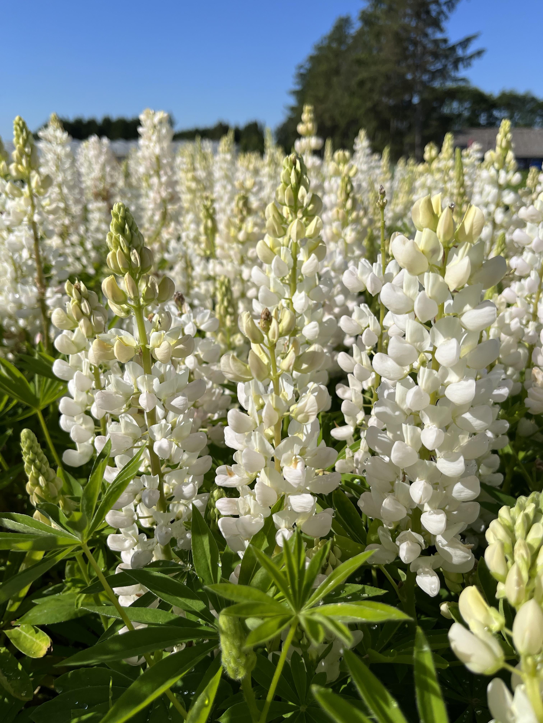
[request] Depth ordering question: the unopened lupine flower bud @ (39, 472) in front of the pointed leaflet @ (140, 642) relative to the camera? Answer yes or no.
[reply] No
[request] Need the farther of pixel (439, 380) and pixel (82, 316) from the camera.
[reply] Pixel (82, 316)
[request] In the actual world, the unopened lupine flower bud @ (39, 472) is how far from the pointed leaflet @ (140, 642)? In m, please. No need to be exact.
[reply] 0.14 m
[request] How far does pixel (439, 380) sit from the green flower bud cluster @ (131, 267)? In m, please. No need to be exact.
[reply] 0.18 m
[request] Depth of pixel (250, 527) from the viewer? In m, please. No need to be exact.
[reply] 0.35 m
